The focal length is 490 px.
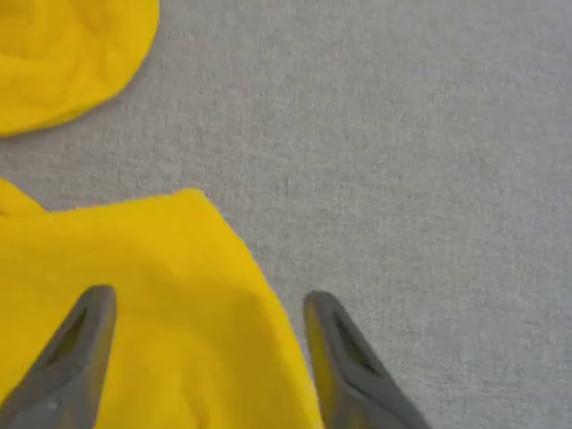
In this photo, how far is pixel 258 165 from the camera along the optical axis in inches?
8.09

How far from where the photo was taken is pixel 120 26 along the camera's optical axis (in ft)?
0.640

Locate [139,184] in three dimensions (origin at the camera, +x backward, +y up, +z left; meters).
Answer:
(-0.184, 0.012, 0.055)

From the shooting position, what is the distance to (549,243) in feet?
0.806

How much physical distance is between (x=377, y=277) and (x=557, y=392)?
0.297ft

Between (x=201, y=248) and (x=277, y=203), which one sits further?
(x=277, y=203)

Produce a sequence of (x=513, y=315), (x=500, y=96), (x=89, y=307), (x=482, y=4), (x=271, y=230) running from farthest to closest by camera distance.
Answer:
(x=482, y=4)
(x=500, y=96)
(x=513, y=315)
(x=271, y=230)
(x=89, y=307)

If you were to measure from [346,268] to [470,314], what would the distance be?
0.056 meters

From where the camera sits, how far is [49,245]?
141 mm

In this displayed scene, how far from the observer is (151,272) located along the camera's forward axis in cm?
14.5

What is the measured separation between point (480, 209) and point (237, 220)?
0.112m

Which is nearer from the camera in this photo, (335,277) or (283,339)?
(283,339)

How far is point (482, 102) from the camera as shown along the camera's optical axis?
26.4 centimetres

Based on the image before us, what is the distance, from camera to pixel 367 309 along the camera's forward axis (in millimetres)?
199

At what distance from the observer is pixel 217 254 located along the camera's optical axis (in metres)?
0.149

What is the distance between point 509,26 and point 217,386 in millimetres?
253

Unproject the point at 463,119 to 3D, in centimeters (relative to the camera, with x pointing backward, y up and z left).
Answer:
(-25.4, 4.4, -8.1)

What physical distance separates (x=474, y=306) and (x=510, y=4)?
0.184m

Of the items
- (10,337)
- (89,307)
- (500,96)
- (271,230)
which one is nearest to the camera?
(89,307)

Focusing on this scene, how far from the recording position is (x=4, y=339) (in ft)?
0.452

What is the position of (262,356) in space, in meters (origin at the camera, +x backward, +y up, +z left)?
(-0.150, -0.043, 0.007)

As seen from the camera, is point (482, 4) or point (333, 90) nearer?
point (333, 90)

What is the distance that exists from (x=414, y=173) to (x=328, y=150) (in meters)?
0.040
